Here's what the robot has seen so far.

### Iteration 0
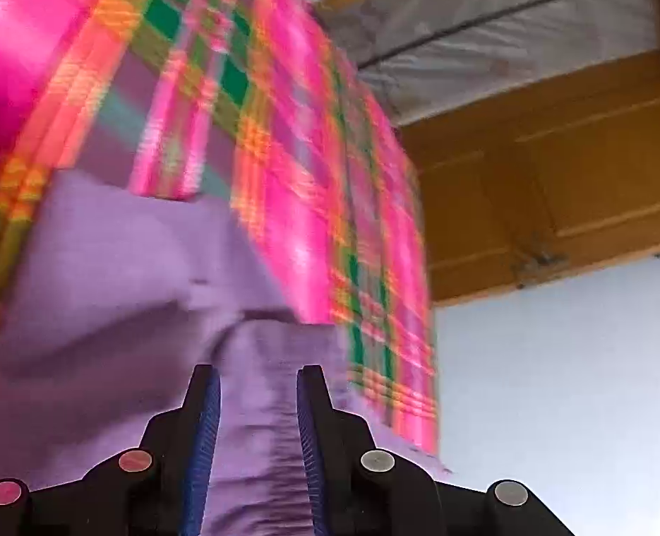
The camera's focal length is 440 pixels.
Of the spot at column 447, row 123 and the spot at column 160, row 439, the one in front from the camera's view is the spot at column 160, row 439.
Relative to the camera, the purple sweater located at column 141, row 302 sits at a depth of 164 mm.
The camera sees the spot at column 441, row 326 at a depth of 1647 mm.
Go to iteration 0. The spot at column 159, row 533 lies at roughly 60 mm from the camera.
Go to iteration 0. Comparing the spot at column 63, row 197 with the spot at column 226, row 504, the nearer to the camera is the spot at column 63, row 197.

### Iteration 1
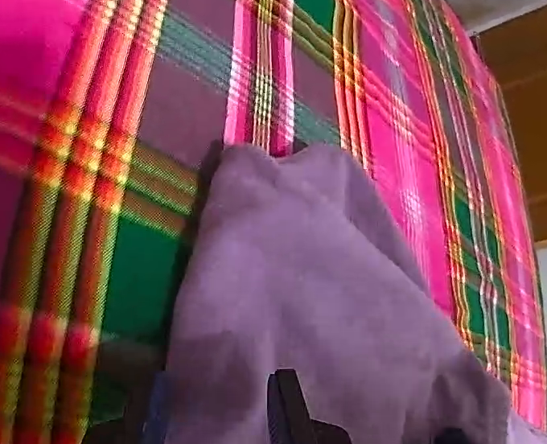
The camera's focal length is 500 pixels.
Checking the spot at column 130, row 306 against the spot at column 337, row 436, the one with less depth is the spot at column 337, row 436.
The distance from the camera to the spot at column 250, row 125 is 201 mm.
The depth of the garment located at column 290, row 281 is 157 mm.
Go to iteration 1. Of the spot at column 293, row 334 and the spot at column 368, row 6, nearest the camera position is the spot at column 293, row 334.
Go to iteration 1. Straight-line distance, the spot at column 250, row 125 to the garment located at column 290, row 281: 75 mm.
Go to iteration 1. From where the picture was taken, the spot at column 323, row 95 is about 256 mm away.
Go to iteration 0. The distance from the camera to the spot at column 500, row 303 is 1566 mm.
